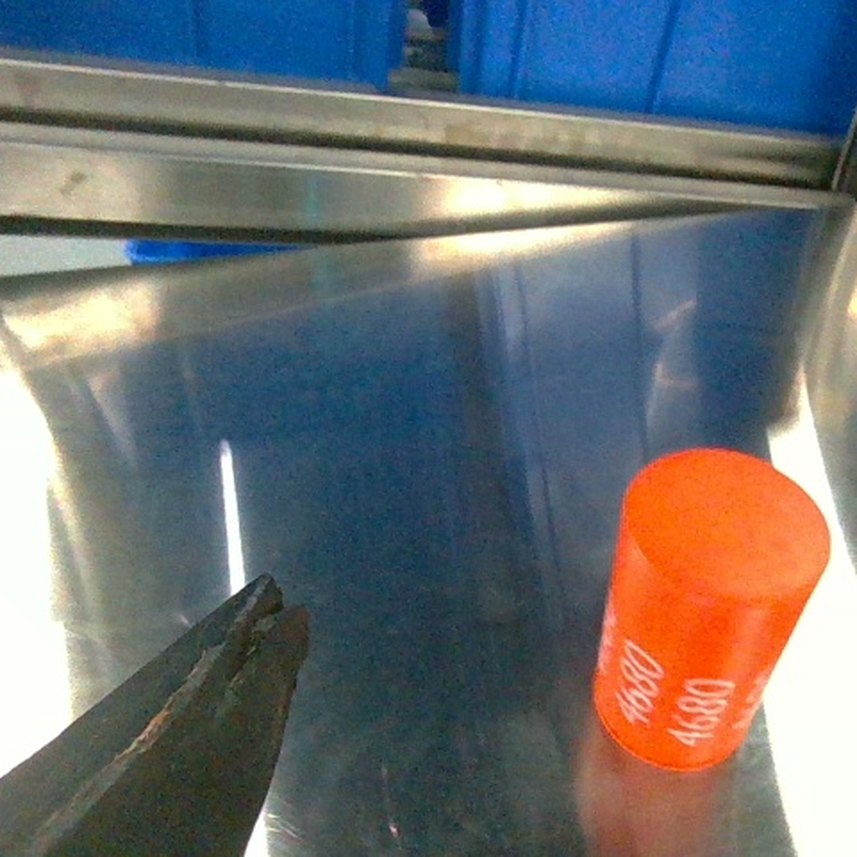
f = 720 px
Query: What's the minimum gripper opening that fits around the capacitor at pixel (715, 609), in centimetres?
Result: 4.4 cm
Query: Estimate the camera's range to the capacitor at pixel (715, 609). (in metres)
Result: 0.155 m
